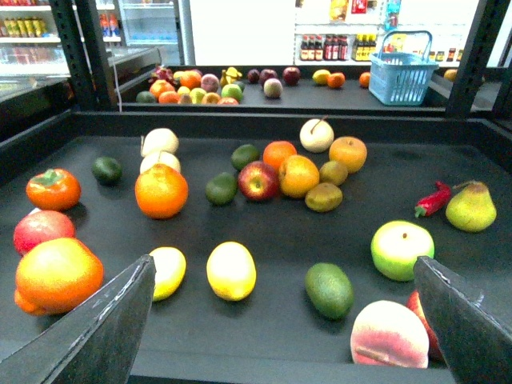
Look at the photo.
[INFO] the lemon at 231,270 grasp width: 0.07 m
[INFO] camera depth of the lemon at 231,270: 0.43 m
